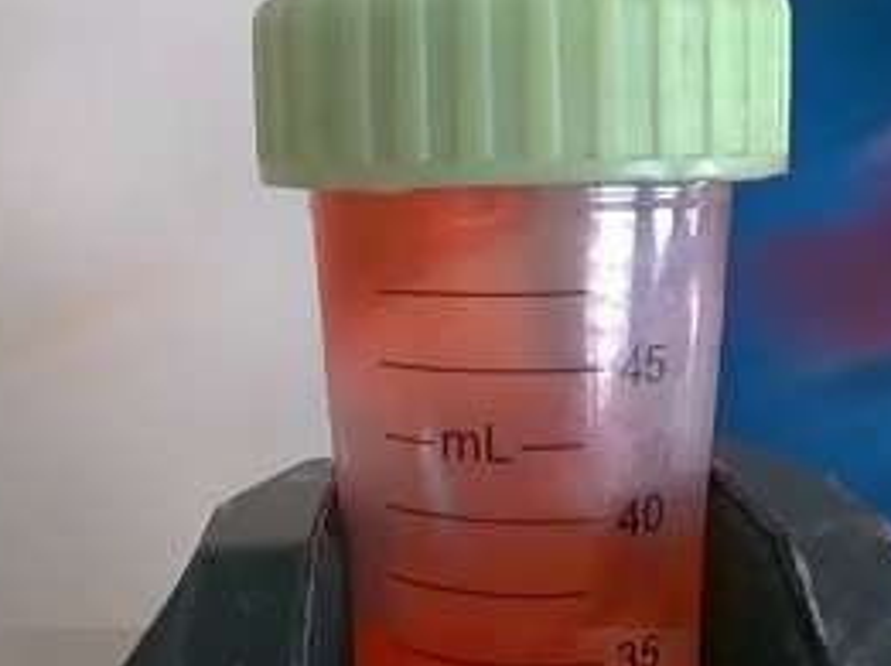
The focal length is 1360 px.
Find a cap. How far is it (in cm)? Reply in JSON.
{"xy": [489, 73], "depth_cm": 7.5}
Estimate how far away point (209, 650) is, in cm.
7.1
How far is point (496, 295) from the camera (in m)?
0.08
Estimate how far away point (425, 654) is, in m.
0.09
